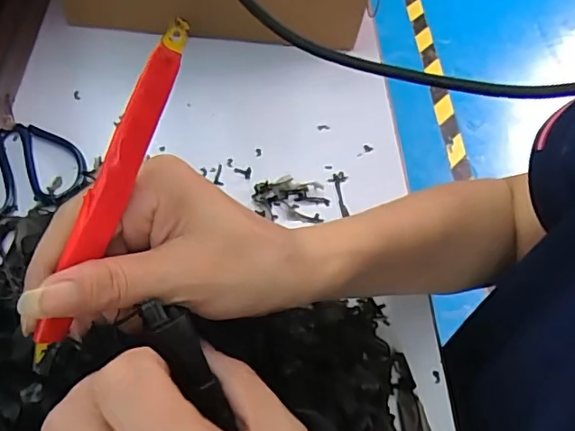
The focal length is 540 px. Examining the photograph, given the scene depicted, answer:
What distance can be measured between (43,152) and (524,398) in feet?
1.107

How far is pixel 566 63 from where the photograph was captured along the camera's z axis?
5.943 feet

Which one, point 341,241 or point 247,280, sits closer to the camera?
point 247,280

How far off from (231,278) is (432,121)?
1.349m

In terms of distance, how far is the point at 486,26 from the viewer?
1847 millimetres

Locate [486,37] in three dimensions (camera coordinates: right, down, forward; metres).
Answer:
(0.624, -0.565, 1.763)

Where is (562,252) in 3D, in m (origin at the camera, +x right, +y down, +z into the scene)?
(0.135, 0.018, 0.280)

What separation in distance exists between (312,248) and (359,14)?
0.992 feet

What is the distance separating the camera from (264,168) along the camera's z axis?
396 mm

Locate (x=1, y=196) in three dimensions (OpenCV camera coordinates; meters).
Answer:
(-0.196, -0.013, 0.353)

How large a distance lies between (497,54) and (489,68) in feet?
0.144

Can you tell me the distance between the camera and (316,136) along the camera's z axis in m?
0.424

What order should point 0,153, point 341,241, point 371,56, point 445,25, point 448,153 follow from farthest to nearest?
point 445,25 → point 448,153 → point 371,56 → point 0,153 → point 341,241

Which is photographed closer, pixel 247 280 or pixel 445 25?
pixel 247 280

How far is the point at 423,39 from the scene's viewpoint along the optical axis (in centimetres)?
171.6

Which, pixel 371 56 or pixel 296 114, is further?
pixel 371 56

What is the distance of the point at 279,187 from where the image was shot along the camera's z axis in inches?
15.05

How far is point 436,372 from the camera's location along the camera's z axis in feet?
1.066

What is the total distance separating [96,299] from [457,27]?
1.898m

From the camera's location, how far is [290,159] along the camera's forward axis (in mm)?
407

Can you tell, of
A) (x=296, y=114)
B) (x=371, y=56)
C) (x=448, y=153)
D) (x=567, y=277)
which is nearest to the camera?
(x=567, y=277)

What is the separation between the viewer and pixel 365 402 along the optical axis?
274 millimetres
